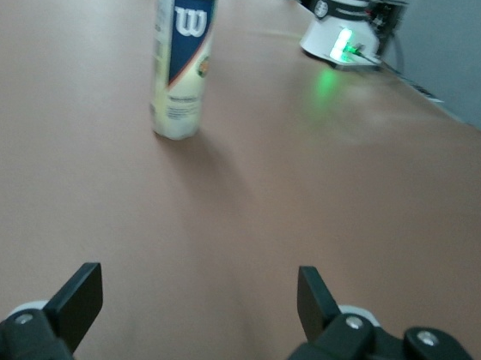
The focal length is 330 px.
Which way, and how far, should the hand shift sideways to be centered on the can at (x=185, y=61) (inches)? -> 1.4 inches to the left
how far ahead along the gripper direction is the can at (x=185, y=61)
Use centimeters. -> Approx. 27.2 centimeters
